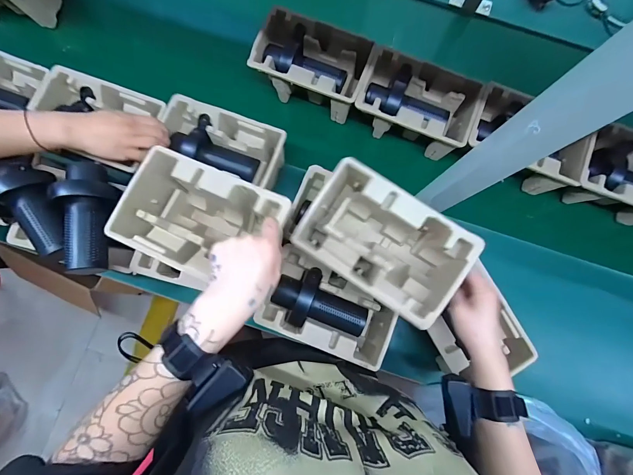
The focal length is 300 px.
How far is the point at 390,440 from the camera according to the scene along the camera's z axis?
9.62 inches

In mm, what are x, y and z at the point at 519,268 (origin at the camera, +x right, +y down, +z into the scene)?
(616, 94, 908)

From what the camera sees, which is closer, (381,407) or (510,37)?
(381,407)

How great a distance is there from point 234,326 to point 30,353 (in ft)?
5.276

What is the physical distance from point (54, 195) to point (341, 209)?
429 millimetres

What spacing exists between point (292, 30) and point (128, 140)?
1.234ft

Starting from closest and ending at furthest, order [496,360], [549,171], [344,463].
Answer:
1. [344,463]
2. [496,360]
3. [549,171]

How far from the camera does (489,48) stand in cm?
75.7

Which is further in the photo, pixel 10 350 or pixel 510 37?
pixel 10 350

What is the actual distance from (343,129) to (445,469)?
62.6 cm

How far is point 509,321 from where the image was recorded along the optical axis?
1.675 ft

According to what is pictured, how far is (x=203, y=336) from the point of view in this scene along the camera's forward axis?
0.302 m

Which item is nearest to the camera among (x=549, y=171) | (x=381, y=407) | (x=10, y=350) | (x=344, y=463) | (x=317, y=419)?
(x=344, y=463)

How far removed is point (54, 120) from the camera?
447 millimetres

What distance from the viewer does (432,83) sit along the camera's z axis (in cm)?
59.7

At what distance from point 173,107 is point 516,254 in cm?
95.9

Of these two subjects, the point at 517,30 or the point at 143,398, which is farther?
the point at 517,30

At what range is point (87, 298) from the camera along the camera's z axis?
0.962 m

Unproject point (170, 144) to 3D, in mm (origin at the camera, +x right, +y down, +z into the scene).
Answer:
(-267, -170, 547)

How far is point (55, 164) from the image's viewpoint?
55.8 centimetres

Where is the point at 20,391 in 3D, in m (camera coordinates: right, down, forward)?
(-1.284, 0.668, 1.297)

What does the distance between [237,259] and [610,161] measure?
0.708 m

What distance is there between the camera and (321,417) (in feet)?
0.867
